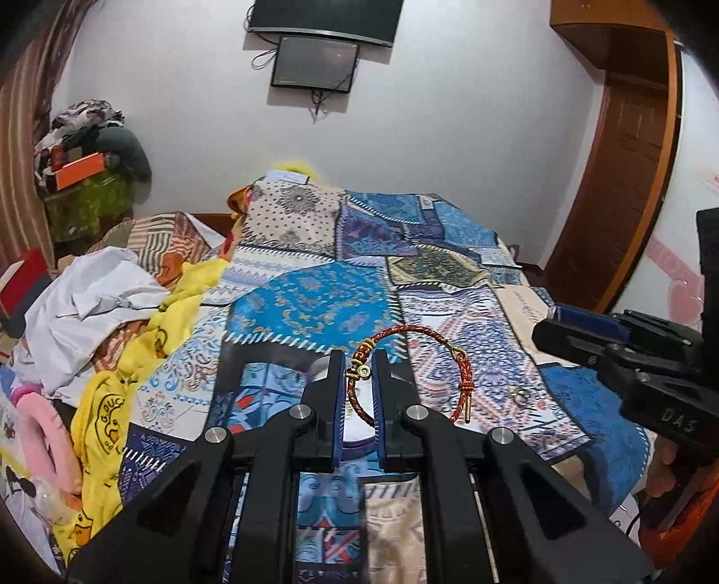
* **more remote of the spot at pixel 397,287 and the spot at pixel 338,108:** the spot at pixel 338,108
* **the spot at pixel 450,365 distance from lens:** 1 ft
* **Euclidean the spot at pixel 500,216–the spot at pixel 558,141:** 3 ft
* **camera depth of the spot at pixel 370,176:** 5 ft
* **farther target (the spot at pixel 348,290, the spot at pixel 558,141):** the spot at pixel 558,141
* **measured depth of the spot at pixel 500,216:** 6 ft
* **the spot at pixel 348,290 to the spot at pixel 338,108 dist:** 4 ft
